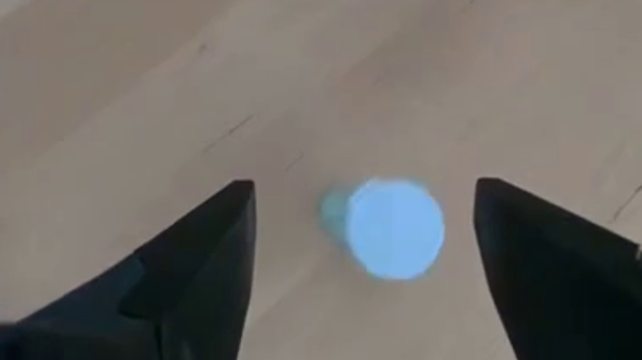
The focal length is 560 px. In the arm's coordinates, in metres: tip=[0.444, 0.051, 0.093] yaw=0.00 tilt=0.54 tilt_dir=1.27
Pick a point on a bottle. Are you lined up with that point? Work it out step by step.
Bottle: at (389, 229)
Where the gripper would land: (291, 209)
Error right in the picture ≈ 0.018 m
Error up in the picture ≈ -0.005 m
Picture right, in the arm's axes = (cos(yaw), sin(yaw)) = (cos(0.00), sin(0.00)) = (1.000, 0.000)
Picture up, in the arm's axes = (-sin(yaw), cos(yaw)) = (0.000, 1.000)
Move = error right × picture right + error up × picture up = 0.018 × (1.000, 0.000) + (-0.005) × (0.000, 1.000) = (0.018, -0.005) m
New position = tip + move = (0.444, 0.051) + (0.018, -0.005) = (0.462, 0.046) m
Length of the move = √(0.018² + (-0.005)²) = 0.019 m
Lined up (within 0.02 m)? 0.019 < 0.02, so yes
